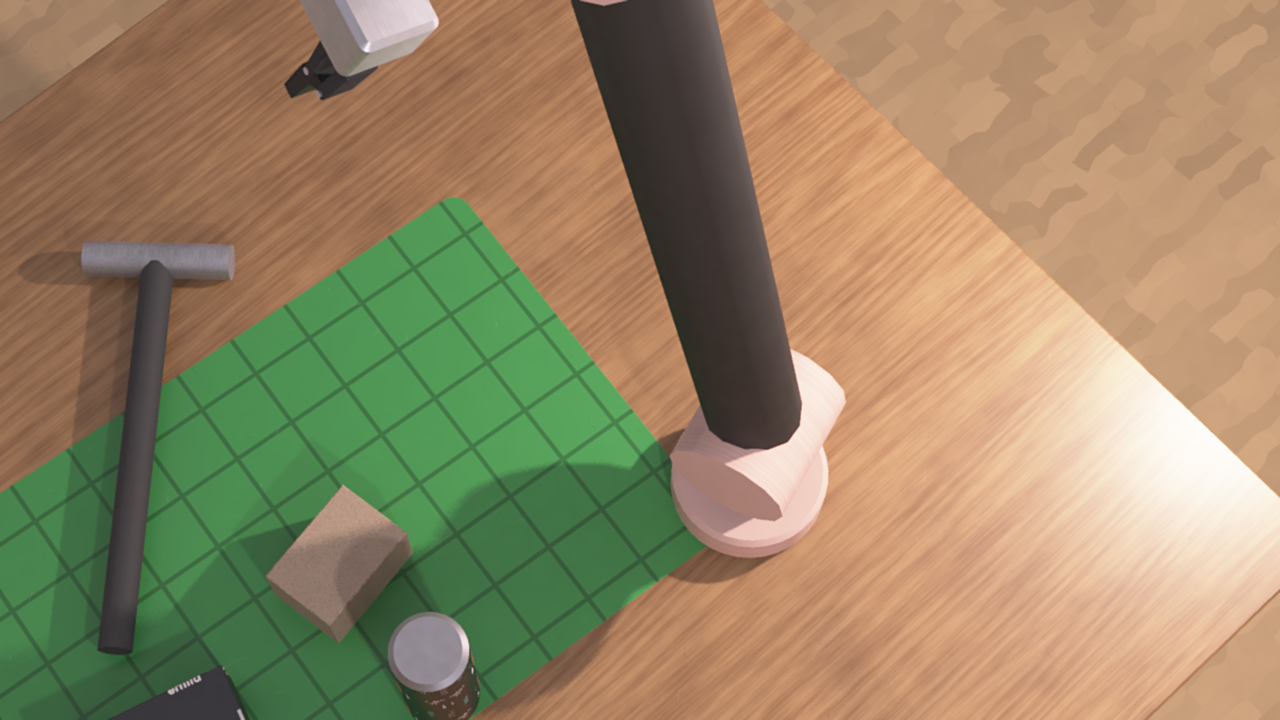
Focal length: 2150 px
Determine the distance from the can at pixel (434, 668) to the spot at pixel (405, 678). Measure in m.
0.02 m
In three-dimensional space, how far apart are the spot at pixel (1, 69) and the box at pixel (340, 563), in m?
1.35 m
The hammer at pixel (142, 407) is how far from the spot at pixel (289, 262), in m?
0.16 m
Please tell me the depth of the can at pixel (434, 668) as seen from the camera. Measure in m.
1.39 m
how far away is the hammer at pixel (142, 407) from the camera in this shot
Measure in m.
1.57 m
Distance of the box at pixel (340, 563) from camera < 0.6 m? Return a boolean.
false
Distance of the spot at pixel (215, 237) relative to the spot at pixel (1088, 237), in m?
1.25 m
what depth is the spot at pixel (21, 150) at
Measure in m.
1.67 m
